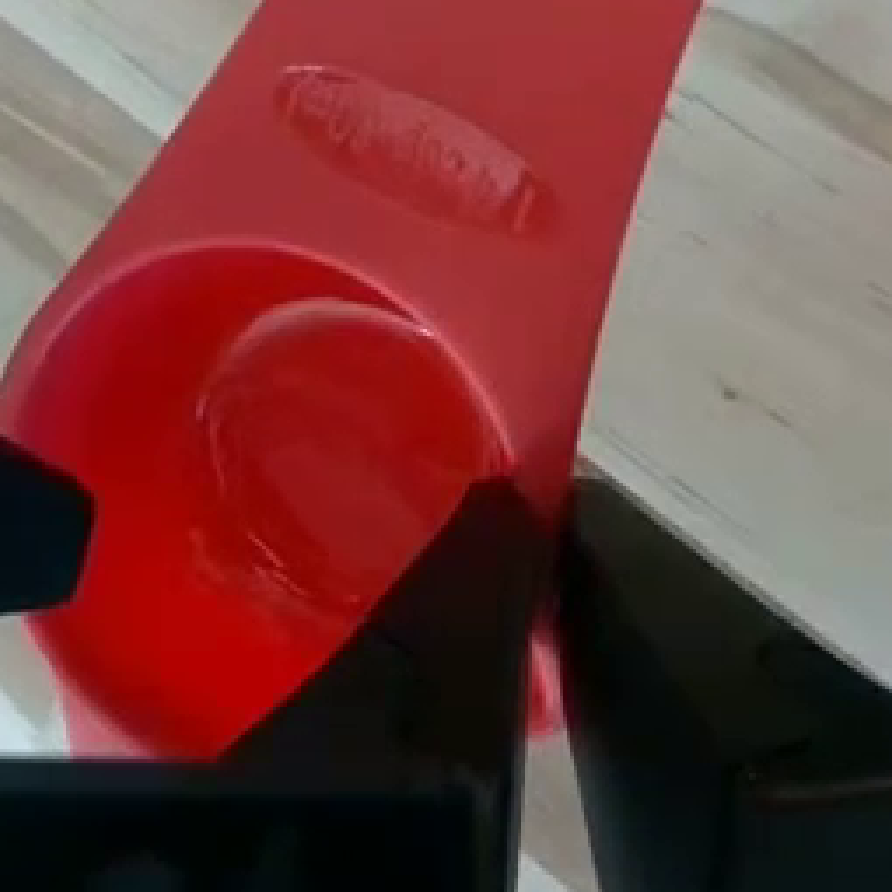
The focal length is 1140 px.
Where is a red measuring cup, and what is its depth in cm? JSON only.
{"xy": [306, 358], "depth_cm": 12.6}
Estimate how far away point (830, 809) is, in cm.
4.9
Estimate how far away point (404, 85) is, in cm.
10.5
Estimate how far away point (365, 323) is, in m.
0.12
